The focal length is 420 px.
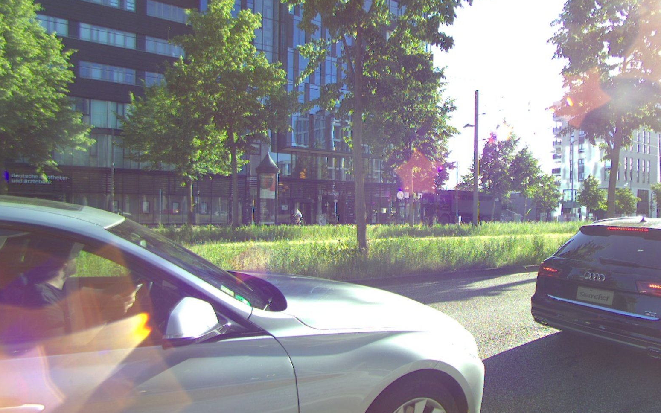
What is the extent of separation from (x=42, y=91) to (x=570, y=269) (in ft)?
97.4

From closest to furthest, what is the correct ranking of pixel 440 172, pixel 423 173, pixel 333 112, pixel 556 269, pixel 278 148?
pixel 556 269 → pixel 333 112 → pixel 440 172 → pixel 423 173 → pixel 278 148

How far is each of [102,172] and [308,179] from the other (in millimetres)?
20125

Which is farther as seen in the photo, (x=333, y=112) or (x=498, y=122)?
(x=498, y=122)

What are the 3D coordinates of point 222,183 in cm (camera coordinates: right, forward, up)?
(-1118, 4449, 230)

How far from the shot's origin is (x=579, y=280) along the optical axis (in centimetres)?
413

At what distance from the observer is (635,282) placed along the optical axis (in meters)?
3.69

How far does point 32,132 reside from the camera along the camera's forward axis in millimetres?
24604

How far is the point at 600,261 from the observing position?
3962 millimetres

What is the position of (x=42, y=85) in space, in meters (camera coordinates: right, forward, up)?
(-15.86, 24.29, 6.41)

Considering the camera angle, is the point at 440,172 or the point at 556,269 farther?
the point at 440,172

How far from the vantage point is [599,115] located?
490 inches

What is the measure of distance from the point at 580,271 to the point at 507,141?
135 feet

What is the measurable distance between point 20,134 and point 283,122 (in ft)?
49.5

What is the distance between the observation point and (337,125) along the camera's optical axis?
923 cm

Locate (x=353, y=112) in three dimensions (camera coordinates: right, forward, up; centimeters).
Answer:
(50, 899, 193)

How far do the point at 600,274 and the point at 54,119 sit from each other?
28.0 meters

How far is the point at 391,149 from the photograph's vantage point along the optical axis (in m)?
23.0

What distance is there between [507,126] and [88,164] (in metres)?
40.4

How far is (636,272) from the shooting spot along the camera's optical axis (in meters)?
3.68

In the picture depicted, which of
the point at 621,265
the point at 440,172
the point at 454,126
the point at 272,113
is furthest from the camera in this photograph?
the point at 440,172

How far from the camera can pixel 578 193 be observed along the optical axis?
51591 mm

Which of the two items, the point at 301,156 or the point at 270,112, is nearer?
the point at 270,112
